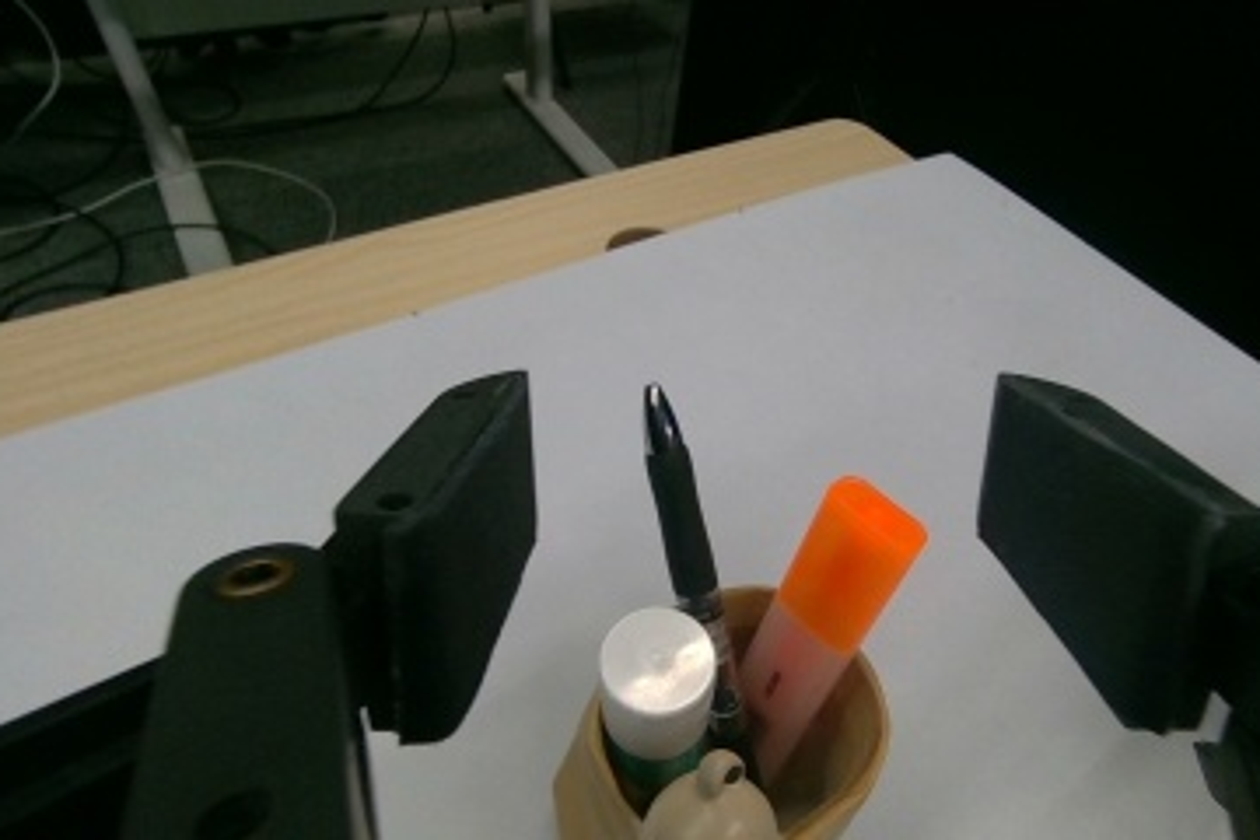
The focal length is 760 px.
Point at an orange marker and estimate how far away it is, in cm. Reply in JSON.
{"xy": [866, 537], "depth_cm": 16.6}
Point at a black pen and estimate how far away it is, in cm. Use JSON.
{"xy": [666, 453], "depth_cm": 18.1}
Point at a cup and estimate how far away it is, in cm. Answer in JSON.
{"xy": [855, 736], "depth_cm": 20.1}
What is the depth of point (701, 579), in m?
0.19
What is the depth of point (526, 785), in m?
0.24
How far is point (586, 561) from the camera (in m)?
0.29
